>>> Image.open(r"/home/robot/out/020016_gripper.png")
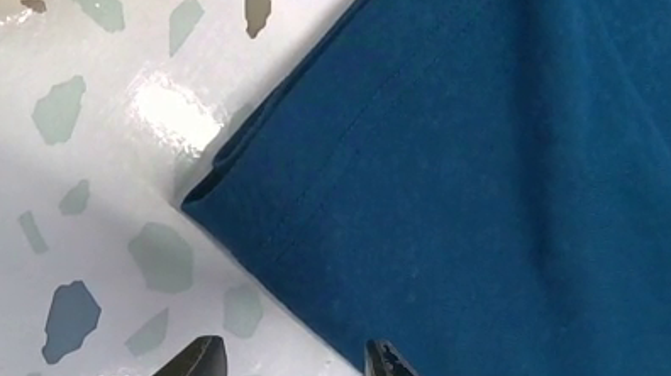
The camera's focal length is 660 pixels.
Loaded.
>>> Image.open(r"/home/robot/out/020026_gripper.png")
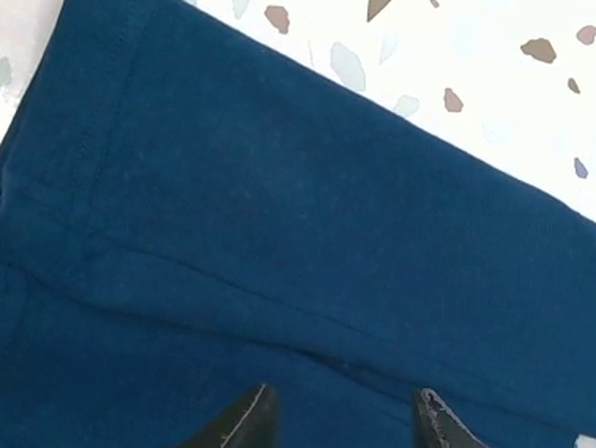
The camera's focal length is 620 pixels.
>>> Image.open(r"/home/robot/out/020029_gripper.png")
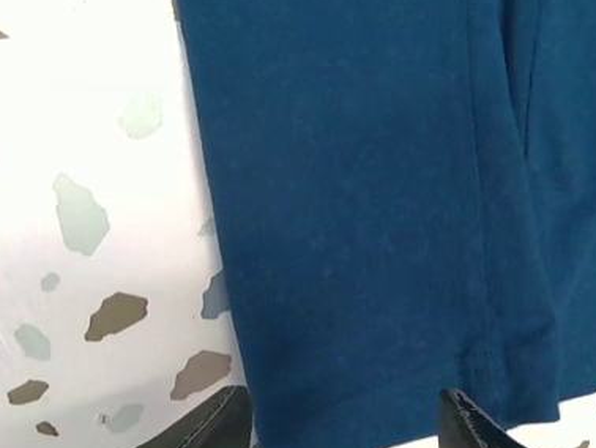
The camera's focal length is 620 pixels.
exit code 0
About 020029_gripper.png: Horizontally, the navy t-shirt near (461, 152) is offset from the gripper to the right.
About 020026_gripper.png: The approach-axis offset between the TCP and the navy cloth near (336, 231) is 9.9 cm.
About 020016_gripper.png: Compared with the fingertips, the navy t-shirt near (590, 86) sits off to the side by 9.3 cm to the right.
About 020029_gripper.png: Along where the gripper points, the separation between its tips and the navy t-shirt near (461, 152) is 9.1 cm.
